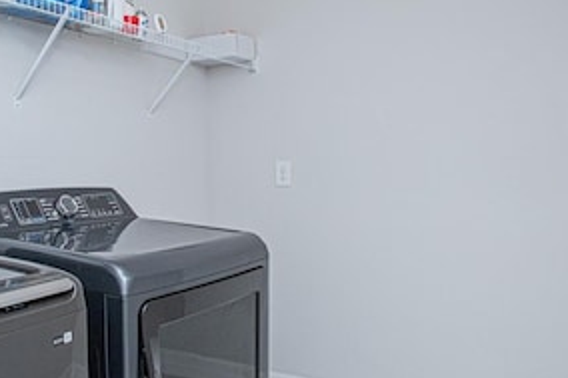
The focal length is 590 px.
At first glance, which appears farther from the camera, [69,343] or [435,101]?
[435,101]

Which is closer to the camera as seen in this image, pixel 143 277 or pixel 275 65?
pixel 143 277

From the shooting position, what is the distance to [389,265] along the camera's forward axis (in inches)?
104

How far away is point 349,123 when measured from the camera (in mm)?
2702

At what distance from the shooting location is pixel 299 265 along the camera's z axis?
2830mm

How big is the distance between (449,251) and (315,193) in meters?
0.65

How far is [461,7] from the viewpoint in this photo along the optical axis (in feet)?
8.11

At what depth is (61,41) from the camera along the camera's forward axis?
211 cm

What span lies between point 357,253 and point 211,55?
1110 mm

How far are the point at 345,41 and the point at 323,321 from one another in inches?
50.8

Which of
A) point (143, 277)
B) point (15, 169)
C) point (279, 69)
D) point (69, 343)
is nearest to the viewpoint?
point (69, 343)

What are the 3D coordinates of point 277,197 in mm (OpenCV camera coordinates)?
(-45, 41, 2877)

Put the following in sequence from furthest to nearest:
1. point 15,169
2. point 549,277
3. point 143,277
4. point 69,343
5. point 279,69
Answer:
point 279,69 > point 549,277 > point 15,169 > point 143,277 > point 69,343

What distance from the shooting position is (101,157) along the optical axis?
7.56 feet

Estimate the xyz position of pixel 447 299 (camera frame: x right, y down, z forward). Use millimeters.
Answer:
(672, 465, 2544)

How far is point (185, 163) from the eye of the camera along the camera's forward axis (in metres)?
2.86

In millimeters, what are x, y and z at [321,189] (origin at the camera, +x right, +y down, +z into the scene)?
(161, 2, 2773)

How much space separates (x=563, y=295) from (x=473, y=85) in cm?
88

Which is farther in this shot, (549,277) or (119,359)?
(549,277)

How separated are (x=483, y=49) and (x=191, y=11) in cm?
139

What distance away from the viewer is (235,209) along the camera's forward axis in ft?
9.76

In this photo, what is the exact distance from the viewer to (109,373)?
131cm

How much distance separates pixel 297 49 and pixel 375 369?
1.51 meters
